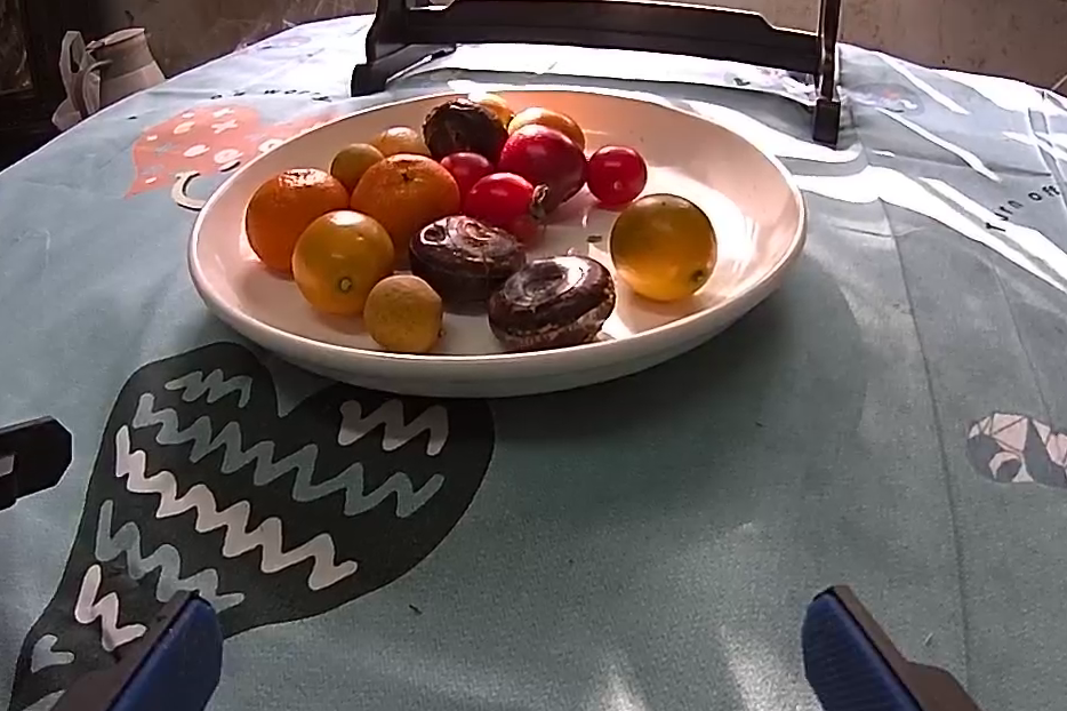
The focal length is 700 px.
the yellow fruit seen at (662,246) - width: 3.8 cm
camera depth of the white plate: 33.0 cm
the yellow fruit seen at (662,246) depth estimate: 23.7 cm
